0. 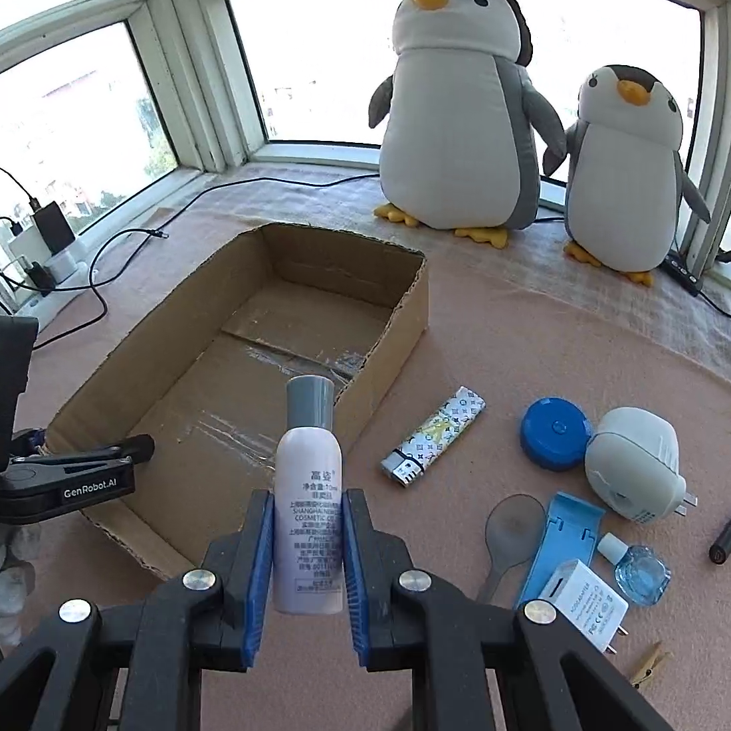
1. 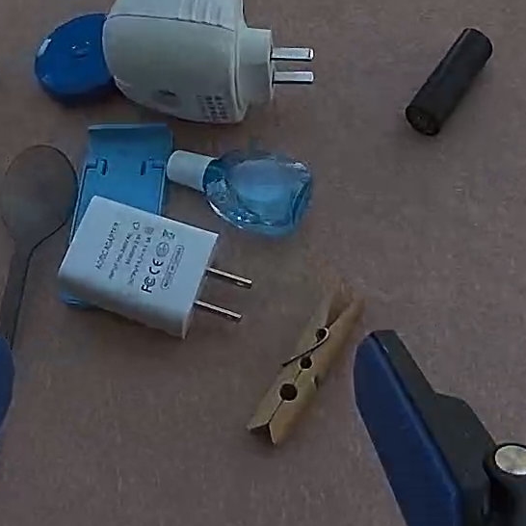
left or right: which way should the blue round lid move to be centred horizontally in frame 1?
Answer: right
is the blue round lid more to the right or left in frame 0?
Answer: right
